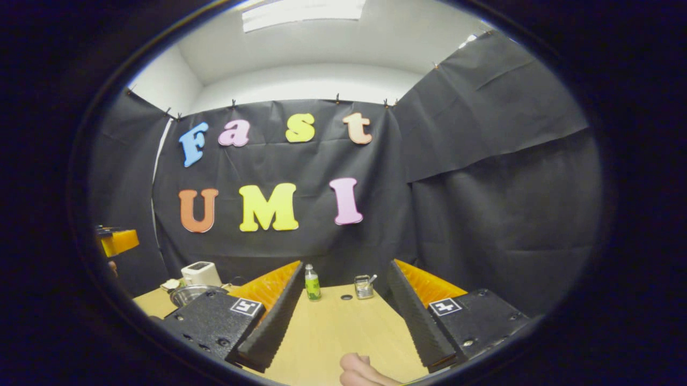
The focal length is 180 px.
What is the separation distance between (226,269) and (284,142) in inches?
39.28

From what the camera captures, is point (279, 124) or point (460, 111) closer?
point (460, 111)

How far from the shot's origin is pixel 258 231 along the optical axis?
0.901 meters

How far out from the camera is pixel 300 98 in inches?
49.14

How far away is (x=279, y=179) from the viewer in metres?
0.991

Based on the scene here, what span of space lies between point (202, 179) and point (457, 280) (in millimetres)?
1558

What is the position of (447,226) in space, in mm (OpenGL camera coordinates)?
(491, -158, -712)

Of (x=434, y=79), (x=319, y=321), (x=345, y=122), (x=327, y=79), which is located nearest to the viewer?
(x=319, y=321)

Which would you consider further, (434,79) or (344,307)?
(434,79)

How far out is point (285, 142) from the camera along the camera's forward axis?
1.040 meters

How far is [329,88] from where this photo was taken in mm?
1340

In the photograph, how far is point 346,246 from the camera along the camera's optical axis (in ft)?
3.254

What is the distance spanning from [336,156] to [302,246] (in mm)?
660

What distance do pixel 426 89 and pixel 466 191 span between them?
2.740 ft

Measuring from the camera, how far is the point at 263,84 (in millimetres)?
1214

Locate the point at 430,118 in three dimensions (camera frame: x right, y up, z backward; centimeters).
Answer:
(51.7, 54.4, -85.1)

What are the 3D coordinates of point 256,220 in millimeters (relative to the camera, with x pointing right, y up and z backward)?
(-525, -156, -916)

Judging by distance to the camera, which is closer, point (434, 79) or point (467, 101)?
point (467, 101)

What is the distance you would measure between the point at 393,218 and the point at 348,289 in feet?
1.813

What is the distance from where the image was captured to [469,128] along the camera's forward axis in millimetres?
582

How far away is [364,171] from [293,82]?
1310mm

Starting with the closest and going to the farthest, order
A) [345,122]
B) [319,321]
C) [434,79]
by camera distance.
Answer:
[319,321] → [434,79] → [345,122]

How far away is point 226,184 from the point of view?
35.13 inches
